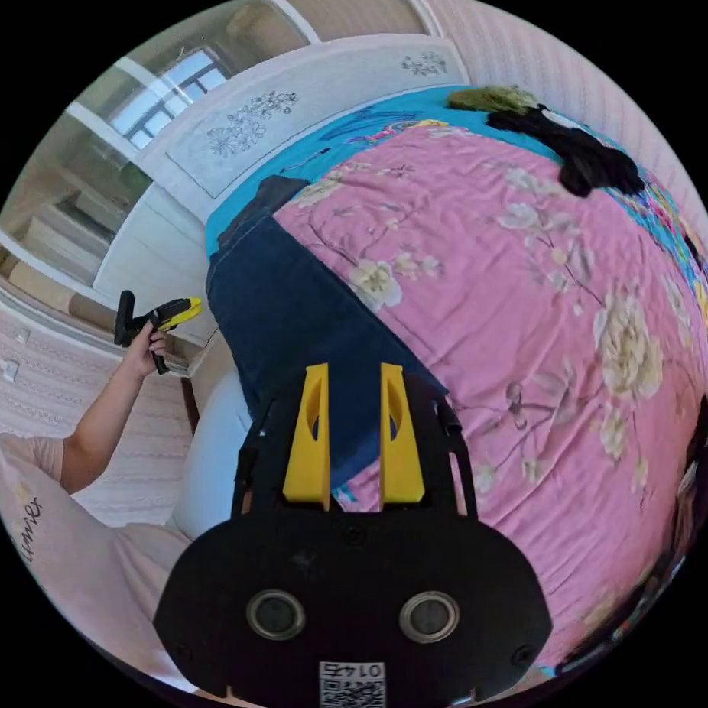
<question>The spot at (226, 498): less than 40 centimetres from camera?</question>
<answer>yes</answer>
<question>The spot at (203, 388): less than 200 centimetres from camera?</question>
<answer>yes</answer>
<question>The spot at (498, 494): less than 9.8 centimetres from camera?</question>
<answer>no</answer>
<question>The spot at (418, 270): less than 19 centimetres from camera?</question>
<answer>no</answer>
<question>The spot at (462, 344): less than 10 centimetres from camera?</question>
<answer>no</answer>
